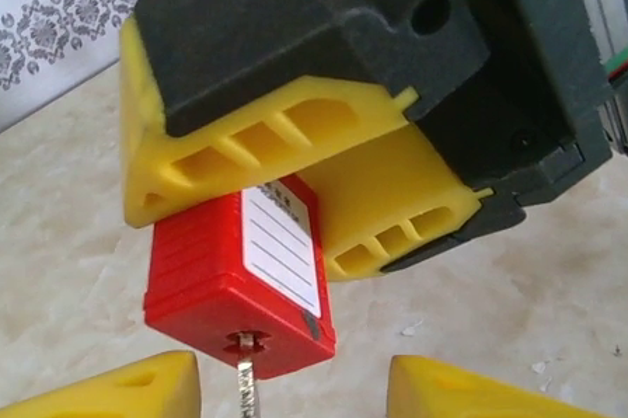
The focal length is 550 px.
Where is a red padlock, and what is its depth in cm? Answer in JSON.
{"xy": [243, 288], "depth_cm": 9.5}
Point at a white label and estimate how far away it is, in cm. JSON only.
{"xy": [279, 246], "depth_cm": 11.3}
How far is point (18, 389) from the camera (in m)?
0.345
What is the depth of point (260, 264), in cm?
10.3
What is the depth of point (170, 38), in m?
0.095
